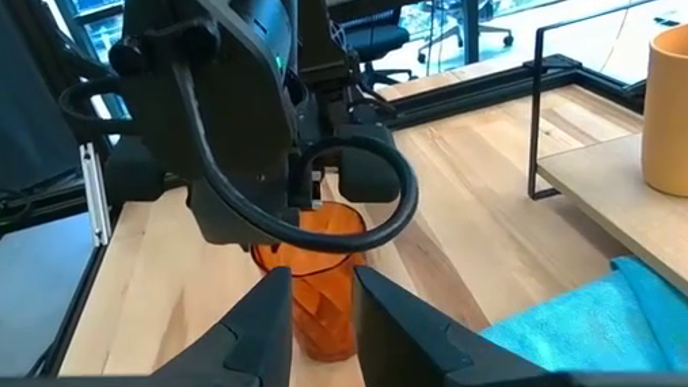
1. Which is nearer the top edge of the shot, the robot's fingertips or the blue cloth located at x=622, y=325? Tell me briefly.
The robot's fingertips are nearer the top of the shot than the blue cloth located at x=622, y=325.
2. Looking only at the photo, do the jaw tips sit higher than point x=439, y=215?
No.
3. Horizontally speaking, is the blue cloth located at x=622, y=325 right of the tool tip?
Yes.
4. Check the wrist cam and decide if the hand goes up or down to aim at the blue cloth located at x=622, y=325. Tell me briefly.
Down.
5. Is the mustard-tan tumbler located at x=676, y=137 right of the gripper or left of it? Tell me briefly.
Pretty sure it's right.
